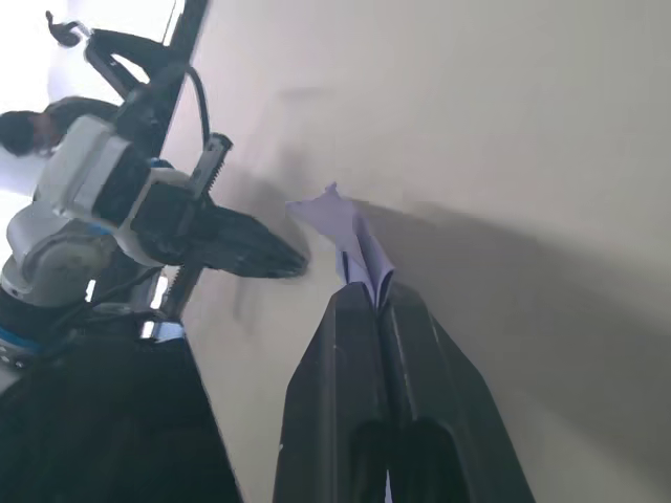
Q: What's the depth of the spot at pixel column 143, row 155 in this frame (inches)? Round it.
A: 9 in.
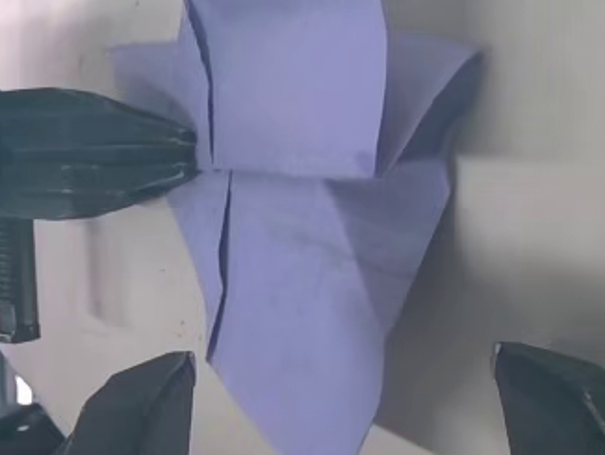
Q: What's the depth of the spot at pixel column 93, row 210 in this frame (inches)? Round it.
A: 7 in.
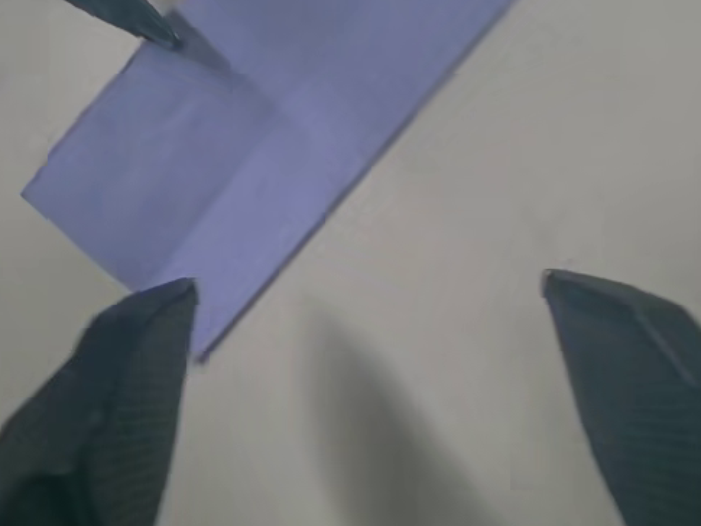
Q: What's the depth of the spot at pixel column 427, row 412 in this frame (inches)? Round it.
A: 4 in.
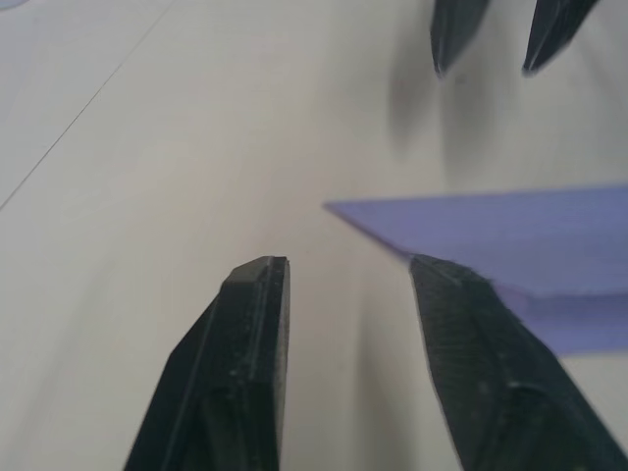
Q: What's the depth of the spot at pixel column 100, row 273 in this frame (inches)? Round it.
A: 6 in.
